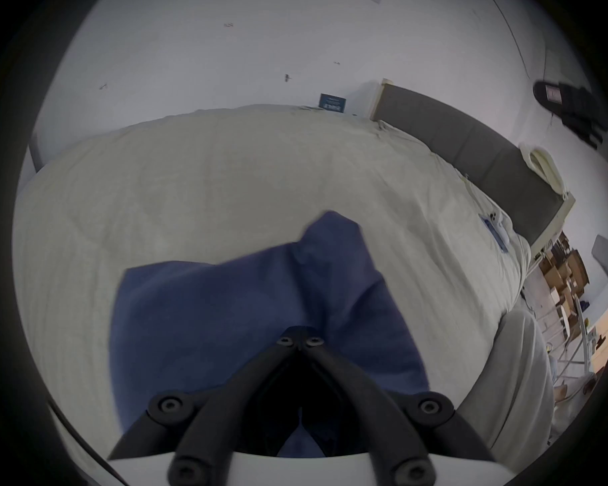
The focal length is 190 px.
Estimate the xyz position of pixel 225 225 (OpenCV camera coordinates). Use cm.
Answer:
(-9.2, -2.1, 21.0)

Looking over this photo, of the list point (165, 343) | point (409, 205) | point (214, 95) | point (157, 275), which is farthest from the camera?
point (214, 95)

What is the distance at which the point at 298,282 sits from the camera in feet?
0.526

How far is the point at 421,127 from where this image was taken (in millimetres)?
712

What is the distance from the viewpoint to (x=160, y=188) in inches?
8.96

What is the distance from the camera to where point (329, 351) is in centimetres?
7.8

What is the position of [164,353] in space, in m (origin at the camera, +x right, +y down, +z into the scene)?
(-0.106, 0.084, 0.101)

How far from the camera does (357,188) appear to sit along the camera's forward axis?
13.00 inches

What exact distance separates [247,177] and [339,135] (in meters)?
0.414

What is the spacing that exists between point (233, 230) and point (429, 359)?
272 millimetres

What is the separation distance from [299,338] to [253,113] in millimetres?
791

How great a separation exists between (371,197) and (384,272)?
0.518 feet

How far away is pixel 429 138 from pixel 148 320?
43.01 inches

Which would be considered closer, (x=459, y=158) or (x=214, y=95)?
(x=459, y=158)

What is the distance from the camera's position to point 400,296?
0.201 m

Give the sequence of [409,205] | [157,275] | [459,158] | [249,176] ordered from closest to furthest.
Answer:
[157,275], [249,176], [409,205], [459,158]

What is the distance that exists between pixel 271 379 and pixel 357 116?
1.258 meters

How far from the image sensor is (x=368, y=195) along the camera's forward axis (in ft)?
1.056

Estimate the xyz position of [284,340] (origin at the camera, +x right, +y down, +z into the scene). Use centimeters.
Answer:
(-1.0, 5.1, 9.0)

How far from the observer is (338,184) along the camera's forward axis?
0.323 metres

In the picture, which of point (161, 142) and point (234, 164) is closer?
point (234, 164)

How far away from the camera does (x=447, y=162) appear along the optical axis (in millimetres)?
634

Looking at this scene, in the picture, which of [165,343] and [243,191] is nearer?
[165,343]
